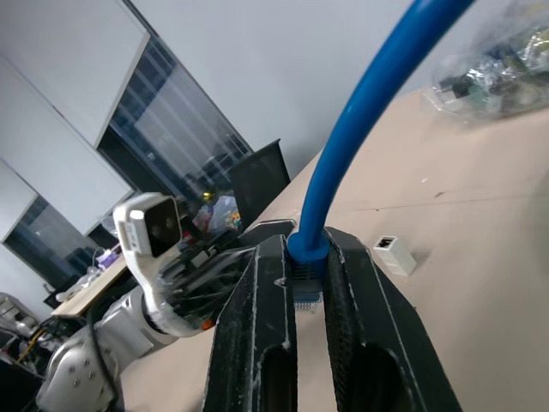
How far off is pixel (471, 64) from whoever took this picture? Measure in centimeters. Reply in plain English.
38.1 cm or so.

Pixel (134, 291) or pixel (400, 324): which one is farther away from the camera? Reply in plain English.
Probably pixel (134, 291).

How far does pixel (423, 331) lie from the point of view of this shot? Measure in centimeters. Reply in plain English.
6.1 cm.

